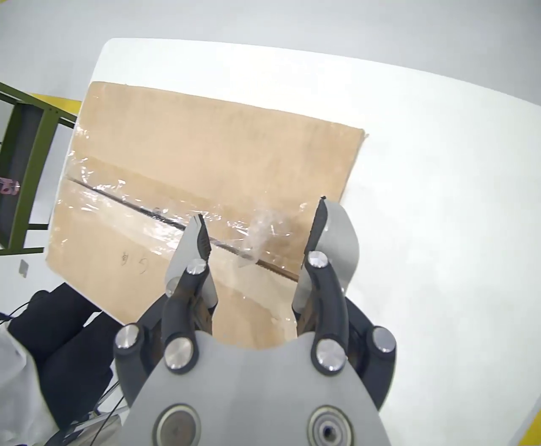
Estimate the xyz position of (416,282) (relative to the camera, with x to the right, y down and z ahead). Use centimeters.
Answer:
(21.6, 9.3, 26.6)

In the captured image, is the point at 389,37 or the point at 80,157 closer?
the point at 80,157

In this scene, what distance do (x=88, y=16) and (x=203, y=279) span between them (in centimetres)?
257.4

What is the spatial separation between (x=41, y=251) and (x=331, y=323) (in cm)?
125.8

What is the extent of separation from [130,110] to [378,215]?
0.331 metres

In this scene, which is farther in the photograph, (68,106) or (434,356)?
(68,106)

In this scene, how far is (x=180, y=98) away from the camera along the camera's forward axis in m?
0.186

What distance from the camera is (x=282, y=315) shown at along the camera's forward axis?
0.157 m

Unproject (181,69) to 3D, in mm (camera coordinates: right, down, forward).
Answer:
(-155, -289, 385)

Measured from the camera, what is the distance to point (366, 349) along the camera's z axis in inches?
2.52

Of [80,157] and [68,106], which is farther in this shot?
[68,106]

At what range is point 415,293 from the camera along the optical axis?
26.6 centimetres

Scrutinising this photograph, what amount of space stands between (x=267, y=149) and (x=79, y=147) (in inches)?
8.81

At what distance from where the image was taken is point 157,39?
1.326 ft

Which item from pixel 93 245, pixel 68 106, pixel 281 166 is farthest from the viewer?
pixel 68 106

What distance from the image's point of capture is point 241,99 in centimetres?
34.6

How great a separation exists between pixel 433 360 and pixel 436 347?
0.020 m

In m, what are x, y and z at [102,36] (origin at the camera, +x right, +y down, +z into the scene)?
(-1.193, -1.358, 1.384)

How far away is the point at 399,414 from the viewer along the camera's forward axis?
26.5cm

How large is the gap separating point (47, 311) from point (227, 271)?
799 mm

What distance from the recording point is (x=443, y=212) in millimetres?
258

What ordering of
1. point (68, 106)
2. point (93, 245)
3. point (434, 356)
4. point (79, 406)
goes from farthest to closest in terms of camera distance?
1. point (68, 106)
2. point (79, 406)
3. point (434, 356)
4. point (93, 245)

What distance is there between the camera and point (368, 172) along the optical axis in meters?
0.287
